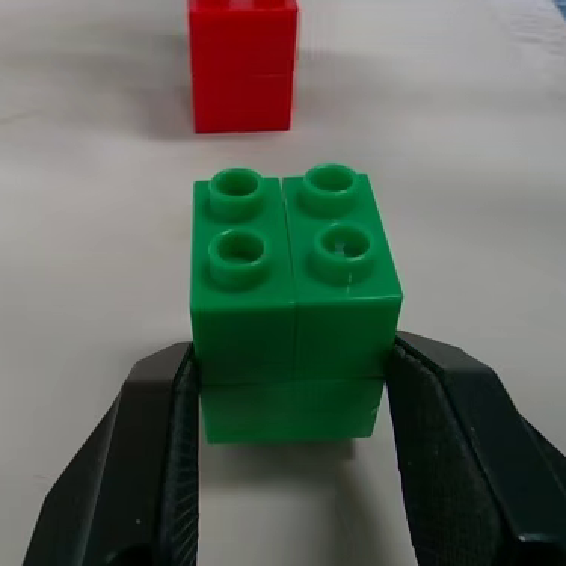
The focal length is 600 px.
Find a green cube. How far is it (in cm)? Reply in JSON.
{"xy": [243, 292], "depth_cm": 8.9}
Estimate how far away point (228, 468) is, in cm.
10.2
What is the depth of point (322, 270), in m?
0.09
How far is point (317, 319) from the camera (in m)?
0.09
